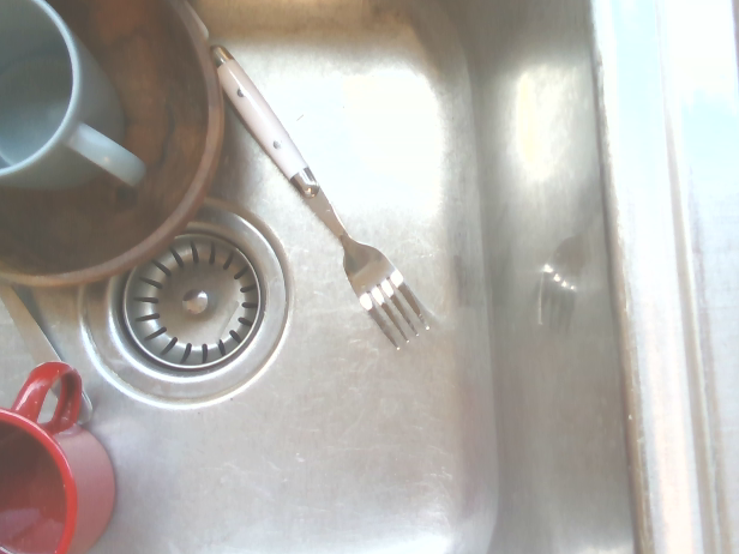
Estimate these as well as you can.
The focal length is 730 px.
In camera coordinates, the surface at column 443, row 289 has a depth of 13 inches.
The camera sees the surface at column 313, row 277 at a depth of 13 inches.
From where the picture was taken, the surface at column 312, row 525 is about 13 inches away.
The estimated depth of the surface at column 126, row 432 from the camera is 13 inches.
